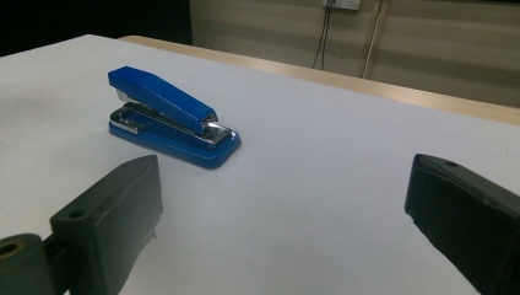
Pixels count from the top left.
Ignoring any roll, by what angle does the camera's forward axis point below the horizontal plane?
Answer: 38 deg
